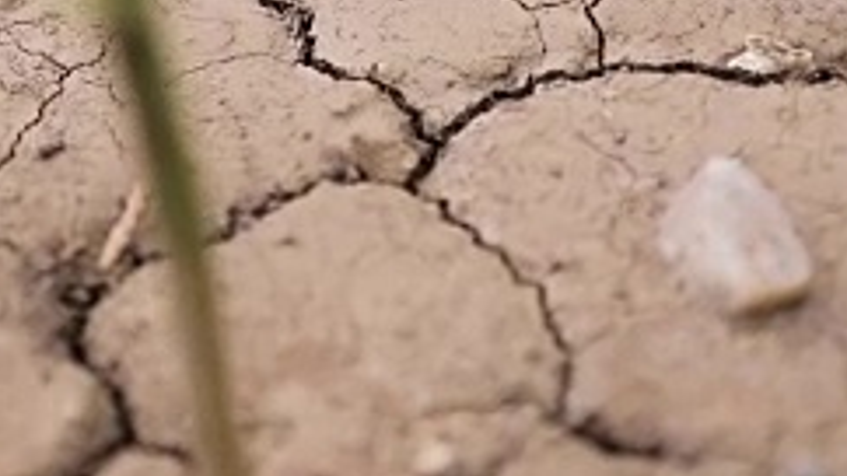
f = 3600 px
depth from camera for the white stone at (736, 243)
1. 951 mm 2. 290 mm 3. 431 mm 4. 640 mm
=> 4
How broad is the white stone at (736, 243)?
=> 22 mm
